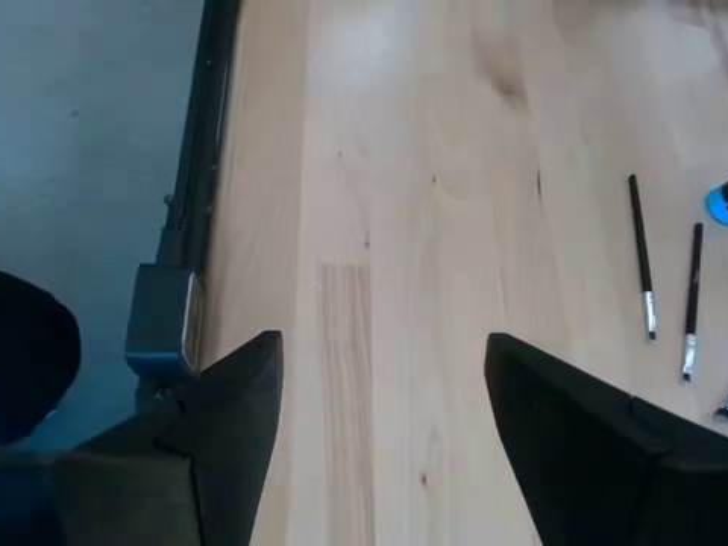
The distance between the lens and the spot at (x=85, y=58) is 1268 millimeters.
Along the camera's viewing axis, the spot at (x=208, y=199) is 304 millimeters out.
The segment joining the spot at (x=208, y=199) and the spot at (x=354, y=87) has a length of 145 millimeters.
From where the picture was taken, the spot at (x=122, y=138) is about 1211 millimeters away.
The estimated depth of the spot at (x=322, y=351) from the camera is 289 millimeters.
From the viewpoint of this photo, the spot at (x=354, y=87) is 369 millimeters away.
